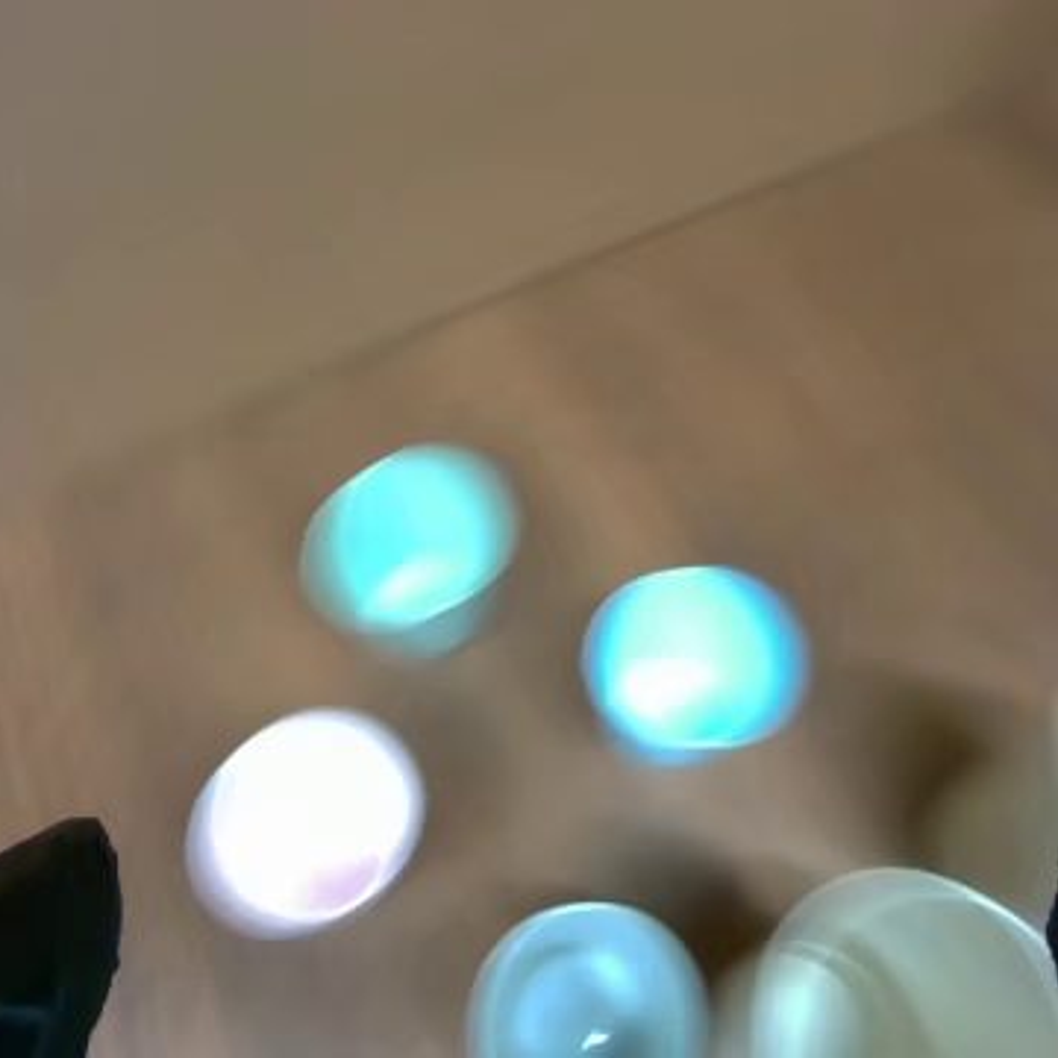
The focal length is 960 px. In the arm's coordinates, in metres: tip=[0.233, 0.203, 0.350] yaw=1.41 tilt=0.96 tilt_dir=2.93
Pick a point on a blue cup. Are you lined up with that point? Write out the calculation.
Blue cup: pixel (586, 985)
Going straight down, the gripper lands at: (535, 1002)
Gap right in the picture ≈ 0.020 m
Gap up in the picture ≈ 0.005 m
Picture right, in the arm's axes = (cos(yaw), sin(yaw)) = (cos(1.41), sin(1.41)) = (0.160, 0.987)
Picture up, in the arm's axes = (-sin(yaw), cos(yaw)) = (-0.987, 0.160)
Move = gap right × picture right + gap up × picture up = 0.020 × (0.160, 0.987) + 0.005 × (-0.987, 0.160) = (-0.002, 0.021) m
New position = tip + move = (0.233, 0.203) + (-0.002, 0.021) = (0.231, 0.224) m
Length of the move = √((-0.002)² + 0.021²) = 0.021 m
Lined up (within 0.02 m)? 0.021 ≥ 0.02, so no
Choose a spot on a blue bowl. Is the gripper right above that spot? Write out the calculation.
Blue bowl: pixel (692, 642)
Going straight down, the gripper lands at: (535, 1002)
Gap right in the picture ≈ 0.063 m
Gap up in the picture ≈ 0.141 m
Picture right, in the arm's axes = (cos(yaw), sin(yaw)) = (cos(1.41), sin(1.41)) = (0.160, 0.987)
Picture up, in the arm's axes = (-sin(yaw), cos(yaw)) = (-0.987, 0.160)
Move = gap right × picture right + gap up × picture up = 0.063 × (0.160, 0.987) + 0.141 × (-0.987, 0.160) = (-0.129, 0.085) m
New position = tip + move = (0.233, 0.203) + (-0.129, 0.085) = (0.104, 0.288) m
Length of the move = √((-0.129)² + 0.085²) = 0.154 m
Lined up (within 0.02 m)? 0.154 ≥ 0.02, so no
